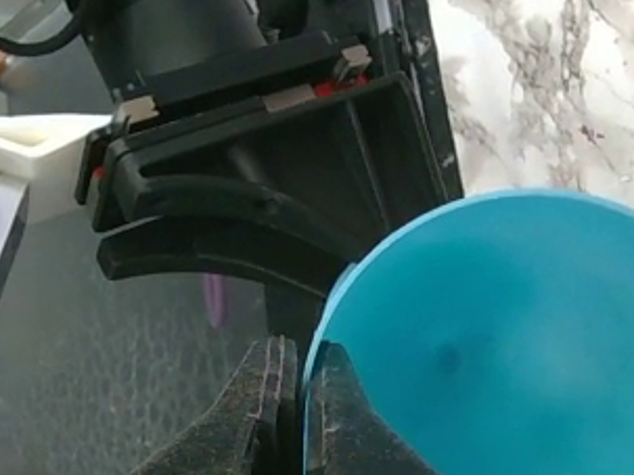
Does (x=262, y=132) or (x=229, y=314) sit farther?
(x=229, y=314)

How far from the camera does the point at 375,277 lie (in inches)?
6.12

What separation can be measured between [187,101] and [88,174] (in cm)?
4.1

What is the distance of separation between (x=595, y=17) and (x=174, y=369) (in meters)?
0.351

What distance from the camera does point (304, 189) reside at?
25.4 centimetres

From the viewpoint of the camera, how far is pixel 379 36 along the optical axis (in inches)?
21.04

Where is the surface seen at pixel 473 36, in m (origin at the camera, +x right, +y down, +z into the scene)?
(0.093, -0.119, 0.486)

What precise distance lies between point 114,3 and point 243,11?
1.67 inches

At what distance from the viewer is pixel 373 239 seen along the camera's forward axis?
0.860 ft

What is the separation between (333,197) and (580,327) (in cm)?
10.8

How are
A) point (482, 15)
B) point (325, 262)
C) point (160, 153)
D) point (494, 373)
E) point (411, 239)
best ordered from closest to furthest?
point (411, 239) < point (494, 373) < point (160, 153) < point (325, 262) < point (482, 15)

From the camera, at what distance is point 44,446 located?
2.130 feet

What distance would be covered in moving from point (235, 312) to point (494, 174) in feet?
0.654

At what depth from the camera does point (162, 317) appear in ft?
1.959

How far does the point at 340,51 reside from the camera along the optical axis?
26.5 cm

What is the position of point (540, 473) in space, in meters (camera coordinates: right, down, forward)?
(0.047, 0.050, 0.170)

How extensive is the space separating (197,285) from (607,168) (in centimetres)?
29.6

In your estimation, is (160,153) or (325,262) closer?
(160,153)

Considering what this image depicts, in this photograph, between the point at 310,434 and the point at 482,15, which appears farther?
the point at 482,15

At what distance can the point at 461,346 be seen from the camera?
177mm

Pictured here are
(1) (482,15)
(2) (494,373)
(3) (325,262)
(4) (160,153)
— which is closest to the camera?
(2) (494,373)

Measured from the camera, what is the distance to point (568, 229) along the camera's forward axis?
155mm

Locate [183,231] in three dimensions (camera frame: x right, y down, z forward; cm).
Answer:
(-4.5, -0.2, 27.8)
